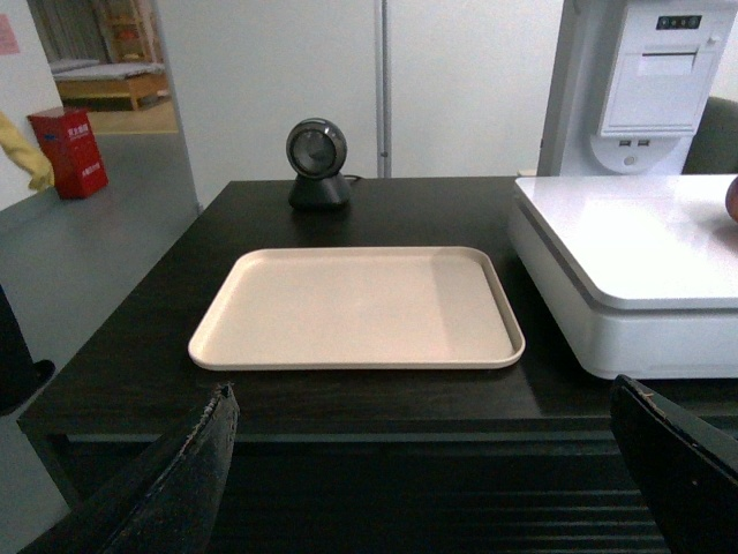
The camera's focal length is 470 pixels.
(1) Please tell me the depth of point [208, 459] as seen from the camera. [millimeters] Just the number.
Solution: 77
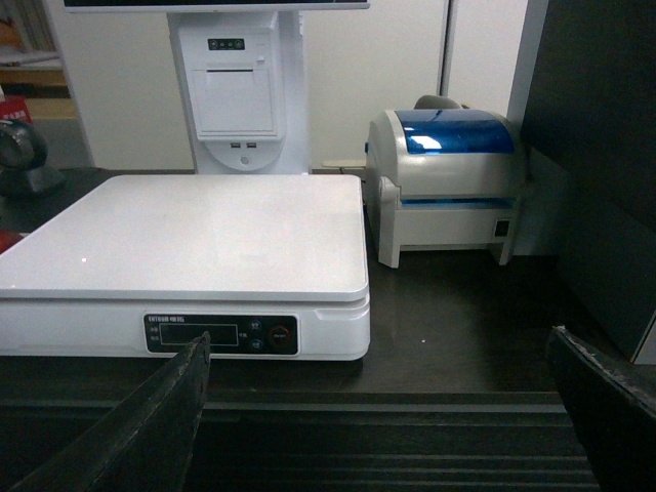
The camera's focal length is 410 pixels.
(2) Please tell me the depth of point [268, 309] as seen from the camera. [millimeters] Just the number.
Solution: 348
